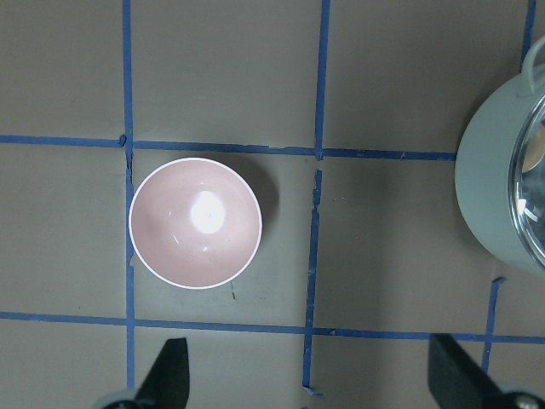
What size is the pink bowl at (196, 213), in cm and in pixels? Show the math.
Actual size ≈ 15.1 cm
Edges: (129, 223), (261, 223)
Size in pixels = 261 - 129 = 132 px
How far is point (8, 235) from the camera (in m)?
0.520
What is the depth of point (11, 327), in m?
0.538
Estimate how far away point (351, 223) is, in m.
0.507
